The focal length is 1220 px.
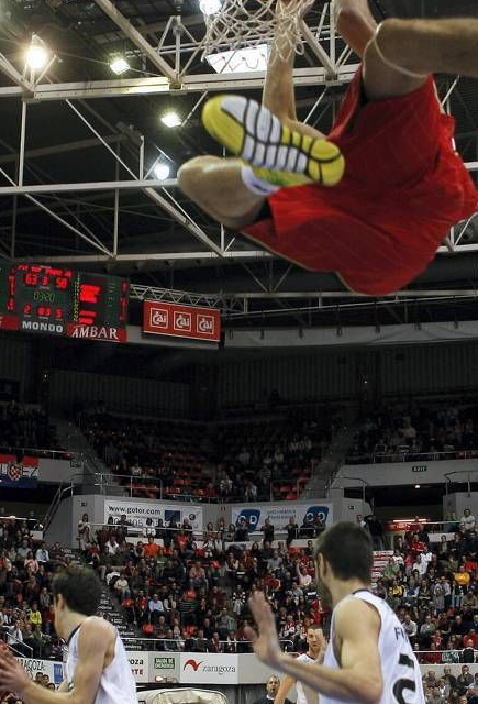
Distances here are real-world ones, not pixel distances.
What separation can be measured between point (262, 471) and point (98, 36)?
18589 millimetres

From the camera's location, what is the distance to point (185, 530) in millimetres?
34132

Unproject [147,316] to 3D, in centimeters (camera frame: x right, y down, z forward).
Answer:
(-233, -90, 3156)

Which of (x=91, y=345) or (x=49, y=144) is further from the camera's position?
(x=91, y=345)

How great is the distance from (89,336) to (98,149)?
466 cm

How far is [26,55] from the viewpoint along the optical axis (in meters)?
21.9

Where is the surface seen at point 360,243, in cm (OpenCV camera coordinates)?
(47, -41, 469)

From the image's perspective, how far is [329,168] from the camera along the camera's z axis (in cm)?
431

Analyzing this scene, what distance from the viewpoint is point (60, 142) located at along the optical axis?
3022 centimetres

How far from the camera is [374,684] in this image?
3.78 meters

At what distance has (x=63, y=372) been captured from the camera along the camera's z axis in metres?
40.6

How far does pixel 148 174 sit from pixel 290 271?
617 cm

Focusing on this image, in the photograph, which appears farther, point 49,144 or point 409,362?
point 409,362

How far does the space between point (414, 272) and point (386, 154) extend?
0.48 metres

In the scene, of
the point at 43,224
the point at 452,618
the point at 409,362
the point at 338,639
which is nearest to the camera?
the point at 338,639

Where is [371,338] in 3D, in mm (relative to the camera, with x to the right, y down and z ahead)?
(4025, -412, 36866)

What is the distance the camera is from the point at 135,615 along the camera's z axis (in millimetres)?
29414

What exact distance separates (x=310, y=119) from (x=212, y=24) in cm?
1027

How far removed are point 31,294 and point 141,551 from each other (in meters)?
7.56

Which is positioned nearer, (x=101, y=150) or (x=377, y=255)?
(x=377, y=255)

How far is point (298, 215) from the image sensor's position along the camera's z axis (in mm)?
4570

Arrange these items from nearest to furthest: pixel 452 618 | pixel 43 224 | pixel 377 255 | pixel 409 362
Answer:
pixel 377 255 → pixel 452 618 → pixel 43 224 → pixel 409 362

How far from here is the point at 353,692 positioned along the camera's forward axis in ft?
12.3
